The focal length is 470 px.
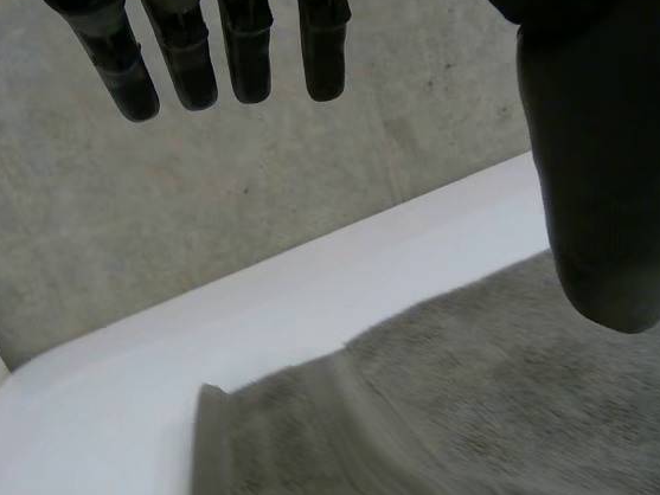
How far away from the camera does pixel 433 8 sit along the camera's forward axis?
65.7 centimetres

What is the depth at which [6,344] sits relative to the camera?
0.587 m

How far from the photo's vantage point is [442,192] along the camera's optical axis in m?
0.677

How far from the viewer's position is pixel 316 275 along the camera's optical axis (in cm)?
54.8

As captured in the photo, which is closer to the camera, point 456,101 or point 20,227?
point 20,227

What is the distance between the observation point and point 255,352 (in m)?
0.424

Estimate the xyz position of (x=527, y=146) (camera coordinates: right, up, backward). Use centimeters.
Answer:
(32.2, 16.5, -74.6)

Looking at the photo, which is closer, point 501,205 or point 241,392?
point 241,392

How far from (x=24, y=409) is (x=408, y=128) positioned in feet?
1.901

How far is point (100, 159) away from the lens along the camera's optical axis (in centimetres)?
57.7

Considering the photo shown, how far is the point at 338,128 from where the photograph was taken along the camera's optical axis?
653mm

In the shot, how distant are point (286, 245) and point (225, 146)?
16.0 cm

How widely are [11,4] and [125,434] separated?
1.608 ft

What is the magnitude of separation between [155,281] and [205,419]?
1.046ft

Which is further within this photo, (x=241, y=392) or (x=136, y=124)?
(x=136, y=124)

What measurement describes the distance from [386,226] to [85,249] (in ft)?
1.276

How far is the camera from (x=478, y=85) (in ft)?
2.300

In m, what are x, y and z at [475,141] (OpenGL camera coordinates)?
(0.227, 0.166, -0.719)

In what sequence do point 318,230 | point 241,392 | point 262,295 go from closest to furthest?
point 241,392
point 262,295
point 318,230

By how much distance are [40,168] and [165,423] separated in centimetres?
37.6

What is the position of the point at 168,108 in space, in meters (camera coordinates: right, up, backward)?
(-0.204, 0.177, -0.586)

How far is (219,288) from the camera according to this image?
2.001 ft

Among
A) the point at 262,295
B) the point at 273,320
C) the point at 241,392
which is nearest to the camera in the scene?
the point at 241,392
